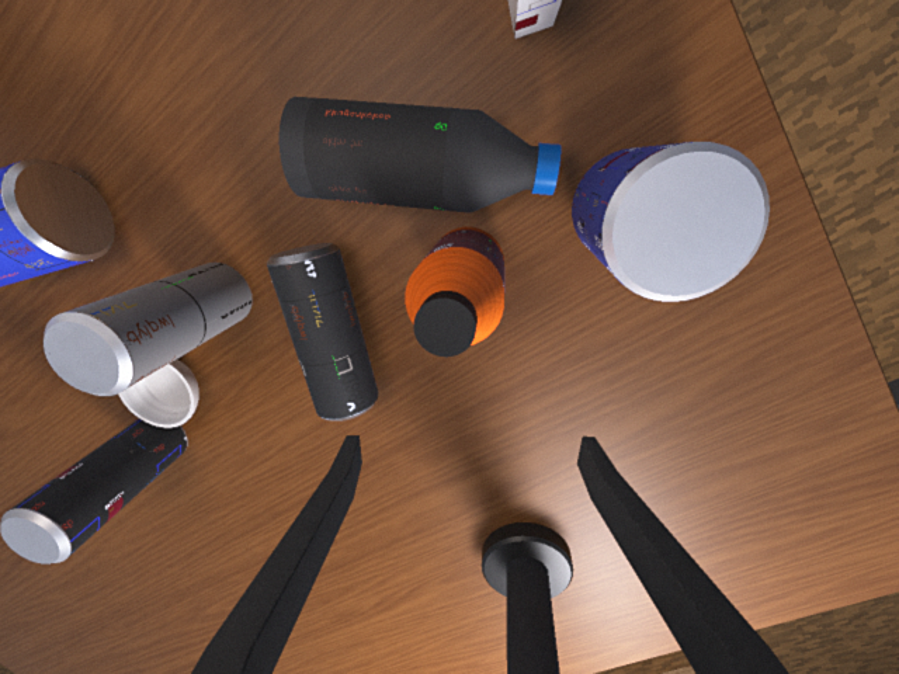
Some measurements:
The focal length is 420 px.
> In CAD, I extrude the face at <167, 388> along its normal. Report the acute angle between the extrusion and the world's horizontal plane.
90°
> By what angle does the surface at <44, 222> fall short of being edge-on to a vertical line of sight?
0°
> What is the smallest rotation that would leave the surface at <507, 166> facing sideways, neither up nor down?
62°
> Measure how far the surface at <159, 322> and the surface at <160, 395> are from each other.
18.4 centimetres
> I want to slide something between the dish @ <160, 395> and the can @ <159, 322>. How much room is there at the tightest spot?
5.0 centimetres
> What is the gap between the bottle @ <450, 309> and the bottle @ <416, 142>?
1.3 centimetres
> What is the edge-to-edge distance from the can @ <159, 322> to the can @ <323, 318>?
4.0 centimetres
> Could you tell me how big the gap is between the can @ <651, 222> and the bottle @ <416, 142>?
1.8 centimetres
